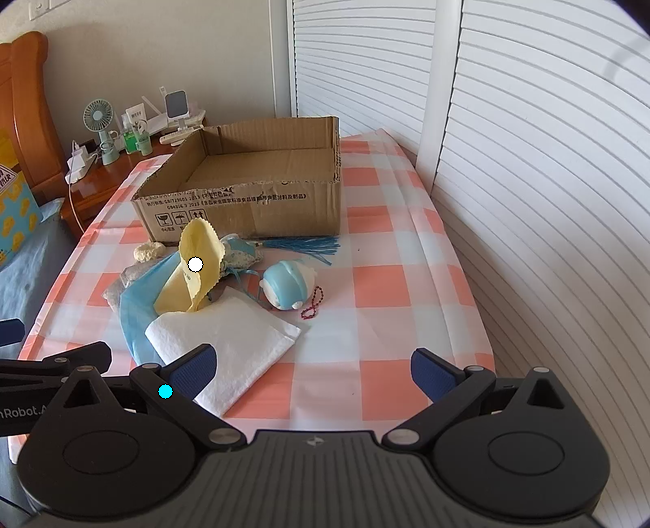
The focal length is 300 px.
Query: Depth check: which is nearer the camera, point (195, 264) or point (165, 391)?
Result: point (165, 391)
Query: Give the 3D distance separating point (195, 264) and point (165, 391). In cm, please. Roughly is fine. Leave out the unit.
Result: 20
